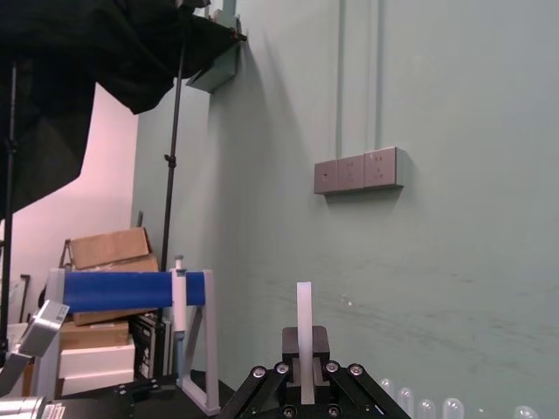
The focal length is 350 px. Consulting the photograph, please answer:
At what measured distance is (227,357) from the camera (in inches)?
52.33

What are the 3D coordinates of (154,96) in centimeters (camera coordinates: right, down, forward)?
(-46.9, -43.3, 124.8)

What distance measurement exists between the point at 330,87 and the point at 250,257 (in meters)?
0.641

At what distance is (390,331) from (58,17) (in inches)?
51.43

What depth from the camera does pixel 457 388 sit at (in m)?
0.661

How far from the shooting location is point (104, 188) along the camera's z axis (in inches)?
97.82

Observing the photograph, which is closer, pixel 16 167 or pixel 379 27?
pixel 379 27

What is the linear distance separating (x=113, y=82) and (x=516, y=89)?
117.8cm

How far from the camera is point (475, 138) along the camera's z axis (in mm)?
670

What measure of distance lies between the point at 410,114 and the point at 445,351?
1.686ft

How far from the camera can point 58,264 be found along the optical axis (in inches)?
91.10

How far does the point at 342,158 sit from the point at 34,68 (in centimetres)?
107.4

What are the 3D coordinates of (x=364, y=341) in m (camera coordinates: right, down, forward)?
(0.200, 0.310, 0.838)

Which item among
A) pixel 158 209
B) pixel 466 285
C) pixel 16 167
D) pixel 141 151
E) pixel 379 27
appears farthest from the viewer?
pixel 141 151

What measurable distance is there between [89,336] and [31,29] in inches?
50.04

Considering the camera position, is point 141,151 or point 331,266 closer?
point 331,266

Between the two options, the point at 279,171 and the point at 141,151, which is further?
the point at 141,151

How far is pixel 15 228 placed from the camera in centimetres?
219.1

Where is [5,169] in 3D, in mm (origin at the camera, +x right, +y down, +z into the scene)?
(-889, -145, 1092)

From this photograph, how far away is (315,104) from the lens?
1.037 metres

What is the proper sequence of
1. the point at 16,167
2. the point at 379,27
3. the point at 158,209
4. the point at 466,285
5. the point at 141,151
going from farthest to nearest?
the point at 141,151 → the point at 158,209 → the point at 16,167 → the point at 379,27 → the point at 466,285

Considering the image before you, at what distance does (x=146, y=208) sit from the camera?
2327 mm

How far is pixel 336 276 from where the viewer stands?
0.925m
